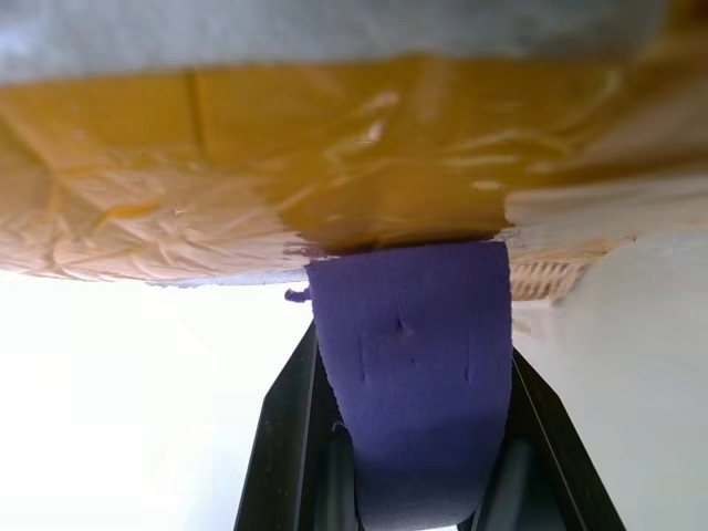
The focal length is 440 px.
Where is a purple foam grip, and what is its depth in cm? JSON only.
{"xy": [410, 422], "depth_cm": 6.1}
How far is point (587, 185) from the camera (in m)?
0.052
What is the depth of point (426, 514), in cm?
6.7
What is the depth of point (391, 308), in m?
0.059
